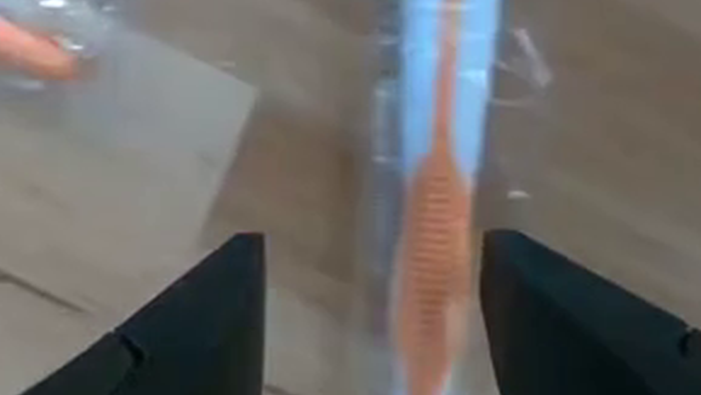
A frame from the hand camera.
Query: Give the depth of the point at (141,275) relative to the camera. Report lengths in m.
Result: 0.143m
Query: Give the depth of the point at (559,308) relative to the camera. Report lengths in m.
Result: 0.082m
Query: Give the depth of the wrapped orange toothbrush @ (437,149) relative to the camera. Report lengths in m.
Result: 0.122m
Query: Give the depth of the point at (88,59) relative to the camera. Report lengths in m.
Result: 0.131m
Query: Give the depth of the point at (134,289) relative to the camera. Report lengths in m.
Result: 0.144m
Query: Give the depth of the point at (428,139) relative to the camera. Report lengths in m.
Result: 0.122m
